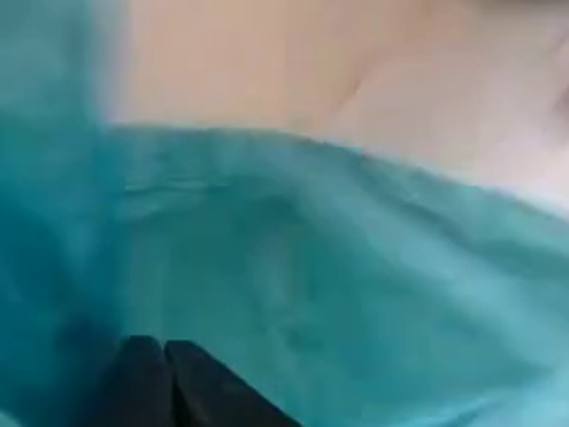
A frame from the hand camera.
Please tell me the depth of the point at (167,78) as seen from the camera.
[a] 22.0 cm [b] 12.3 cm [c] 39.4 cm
[b]
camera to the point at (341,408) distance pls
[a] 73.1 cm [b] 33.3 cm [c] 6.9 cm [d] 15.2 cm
[d]
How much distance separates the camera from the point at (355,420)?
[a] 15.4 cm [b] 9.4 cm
[a]
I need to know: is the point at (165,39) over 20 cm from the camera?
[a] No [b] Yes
[a]
